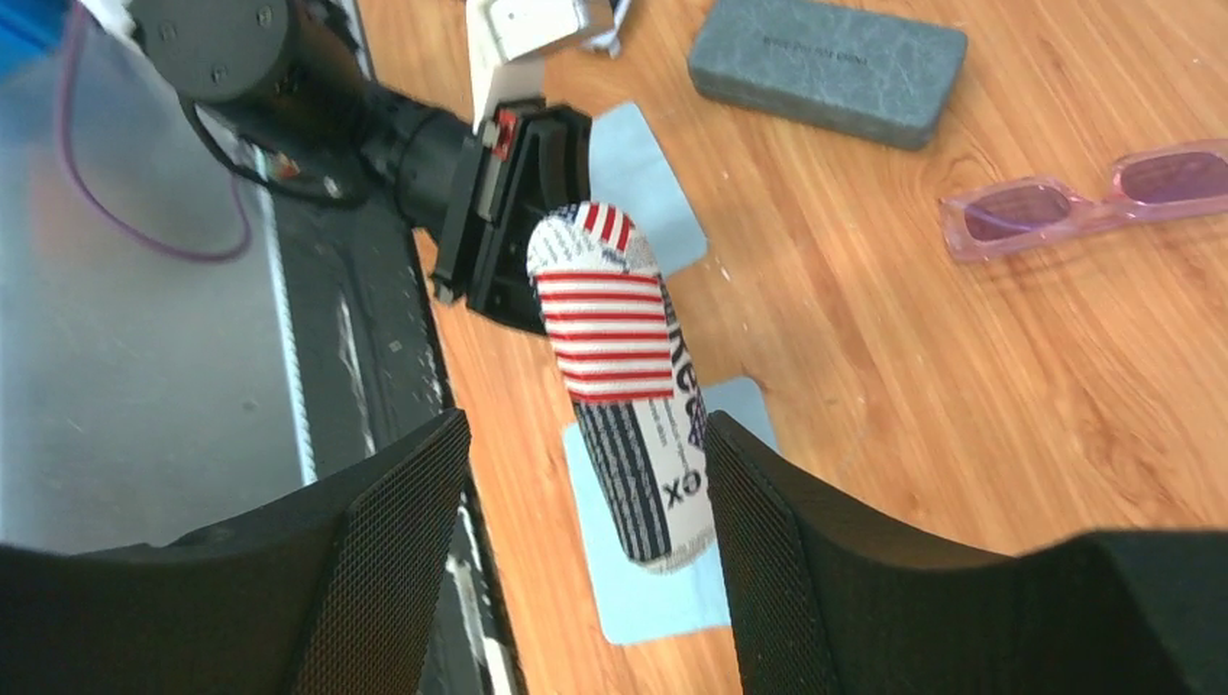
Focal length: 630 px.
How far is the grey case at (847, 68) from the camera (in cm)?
39.0
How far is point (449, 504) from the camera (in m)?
0.131
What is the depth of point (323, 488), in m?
0.095
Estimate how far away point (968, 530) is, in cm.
34.0
